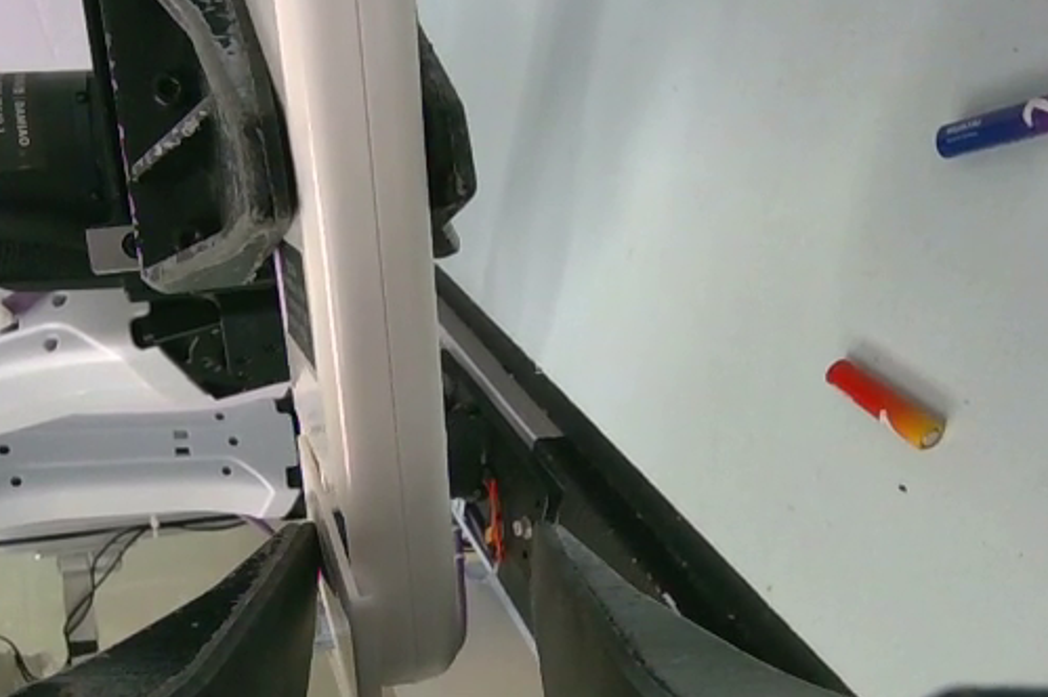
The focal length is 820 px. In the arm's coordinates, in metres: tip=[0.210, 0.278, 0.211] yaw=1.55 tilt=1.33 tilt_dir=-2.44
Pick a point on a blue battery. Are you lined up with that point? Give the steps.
Blue battery: at (1017, 122)
Going straight down, the gripper lands: right of the image
Gap right in the image ≈ -0.022 m
Gap up in the image ≈ 0.098 m
Image right, in the arm's axes = (cos(yaw), sin(yaw)) = (cos(1.55), sin(1.55)) = (0.021, 1.000)
Image up, in the arm's axes = (-sin(yaw), cos(yaw)) = (-1.000, 0.021)
Move = gap right × image right + gap up × image up = -0.022 × (0.021, 1.000) + 0.098 × (-1.000, 0.021) = (-0.098, -0.020) m
New position = tip + move = (0.210, 0.278) + (-0.098, -0.020) = (0.112, 0.258) m
Length of the move = √((-0.098)² + (-0.020)²) = 0.100 m
Lined up (within 0.02 m)? 0.100 ≥ 0.02, so no
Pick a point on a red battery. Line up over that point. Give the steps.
Red battery: at (885, 404)
Going straight down, the gripper lands: right of the image
Gap right in the image ≈ -0.066 m
Gap up in the image ≈ 0.018 m
Image right, in the arm's axes = (cos(yaw), sin(yaw)) = (cos(1.55), sin(1.55)) = (0.021, 1.000)
Image up, in the arm's axes = (-sin(yaw), cos(yaw)) = (-1.000, 0.021)
Move = gap right × image right + gap up × image up = -0.066 × (0.021, 1.000) + 0.018 × (-1.000, 0.021) = (-0.019, -0.066) m
New position = tip + move = (0.210, 0.278) + (-0.019, -0.066) = (0.191, 0.212) m
Length of the move = √((-0.019)² + (-0.066)²) = 0.069 m
Already lined up (within 0.02 m)? 0.069 ≥ 0.02, so no
